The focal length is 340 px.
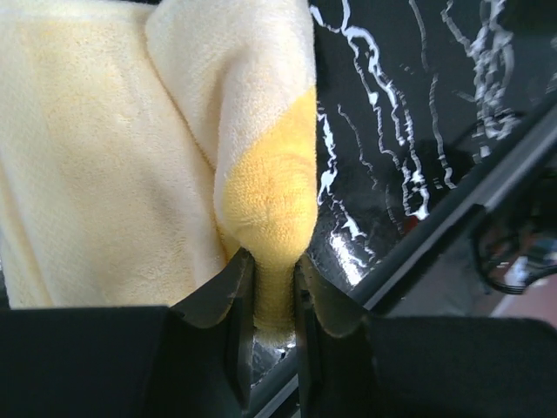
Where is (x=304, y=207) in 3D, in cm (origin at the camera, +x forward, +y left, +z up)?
(12.2, -0.9, 0.2)

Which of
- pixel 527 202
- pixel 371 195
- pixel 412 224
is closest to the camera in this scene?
pixel 371 195

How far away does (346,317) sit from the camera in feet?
0.243

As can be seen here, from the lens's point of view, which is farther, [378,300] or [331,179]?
[378,300]

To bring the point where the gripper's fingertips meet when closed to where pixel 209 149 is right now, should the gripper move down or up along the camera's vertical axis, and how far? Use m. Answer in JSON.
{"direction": "up", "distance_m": 0.046}

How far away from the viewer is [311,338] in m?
0.078

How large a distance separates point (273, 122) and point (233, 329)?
0.249 ft

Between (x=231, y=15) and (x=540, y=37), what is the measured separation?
0.295m

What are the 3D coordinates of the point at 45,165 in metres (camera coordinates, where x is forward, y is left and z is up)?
(0.125, 0.087, 0.017)

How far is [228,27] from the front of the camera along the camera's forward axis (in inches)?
4.78

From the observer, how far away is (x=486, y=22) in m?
0.241

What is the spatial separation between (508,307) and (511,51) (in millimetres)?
249

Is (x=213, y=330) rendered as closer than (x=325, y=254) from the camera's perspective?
Yes

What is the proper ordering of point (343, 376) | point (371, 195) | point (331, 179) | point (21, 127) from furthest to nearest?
point (371, 195) > point (331, 179) > point (21, 127) > point (343, 376)

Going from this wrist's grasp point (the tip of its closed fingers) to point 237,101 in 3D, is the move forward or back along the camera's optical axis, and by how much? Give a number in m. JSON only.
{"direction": "back", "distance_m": 0.028}

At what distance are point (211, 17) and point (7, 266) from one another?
12.0 cm

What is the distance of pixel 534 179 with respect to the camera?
31.3 cm

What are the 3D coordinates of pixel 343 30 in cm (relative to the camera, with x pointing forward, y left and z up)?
(18.1, -3.4, 9.8)

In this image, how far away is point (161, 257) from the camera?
151 millimetres

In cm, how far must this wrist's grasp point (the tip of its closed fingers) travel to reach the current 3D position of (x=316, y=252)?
6.1

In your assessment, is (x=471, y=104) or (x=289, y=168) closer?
(x=289, y=168)

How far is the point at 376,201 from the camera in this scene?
0.729ft

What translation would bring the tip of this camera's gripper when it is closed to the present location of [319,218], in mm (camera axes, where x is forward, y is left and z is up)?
(51, -25, 16)

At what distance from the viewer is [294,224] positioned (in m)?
0.118

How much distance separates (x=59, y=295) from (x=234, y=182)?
0.088 metres

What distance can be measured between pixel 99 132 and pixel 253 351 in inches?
5.54

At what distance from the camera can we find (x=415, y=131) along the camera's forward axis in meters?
0.228
